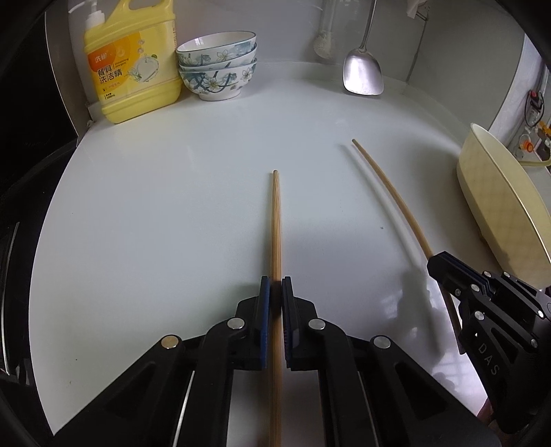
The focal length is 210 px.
* **Euclidean distance the surface at [294, 363] to the surface at [329, 306] (inches):** 3
* **straight-line distance the surface at [357, 141] to the surface at [219, 121] (inches):** 7
* **the surface at [329, 306] distance to camera (inches):** 5
* **the surface at [294, 363] or the surface at [152, 280] in front:** surface at [294, 363]
* **the surface at [219, 121] range from camera (inches):** 9
